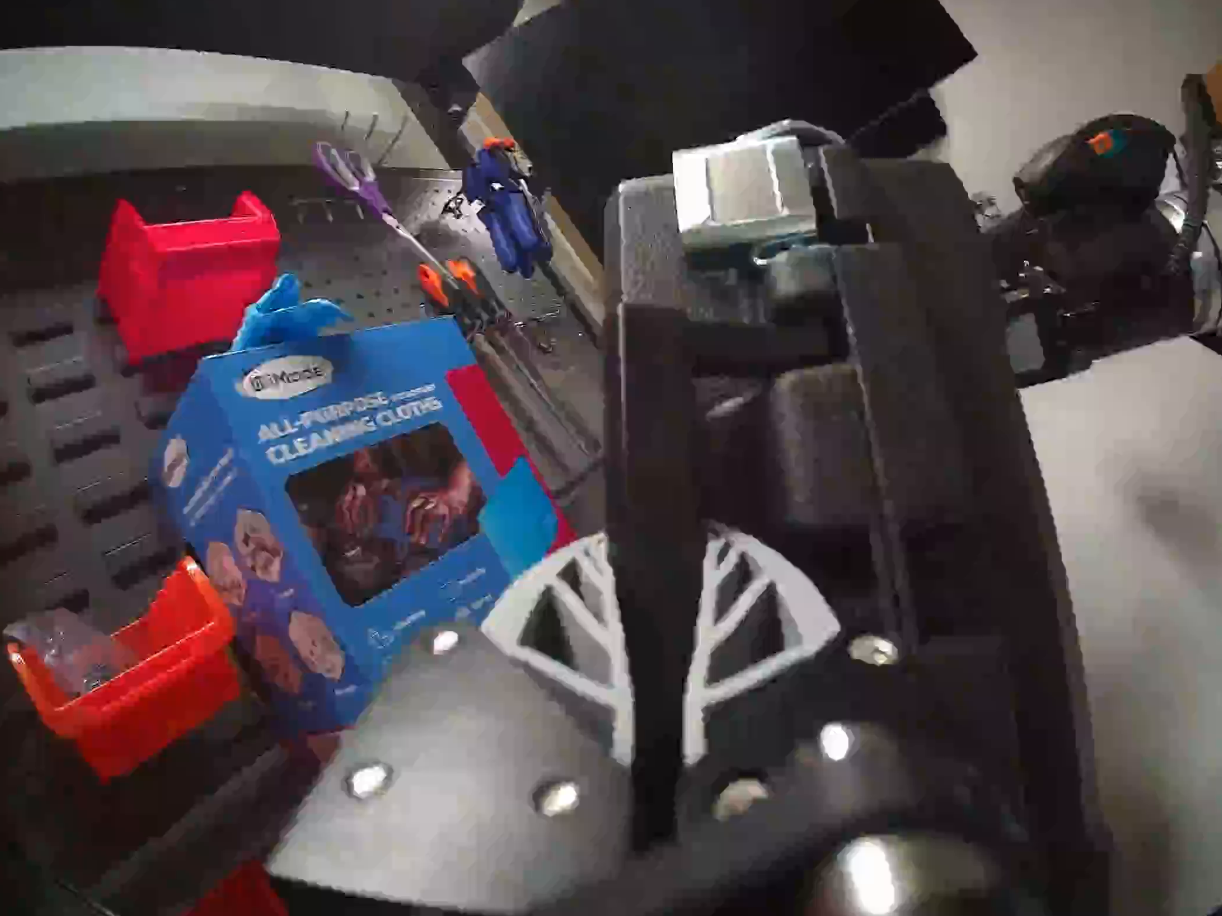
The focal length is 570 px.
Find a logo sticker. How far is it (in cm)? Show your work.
Location: (280, 379)
Endpoints: (238, 385), (332, 369)
Span in the image = sqrt((332 - 238)**2 + (385 - 369)**2) = 95 px
Actual span ~ 5.1 cm
Distance = focal length * actual span / span in the image = 570 * 5.1 / 95 = 30.6 cm
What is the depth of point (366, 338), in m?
0.346
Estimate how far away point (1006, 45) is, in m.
1.948
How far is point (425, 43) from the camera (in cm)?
83.2
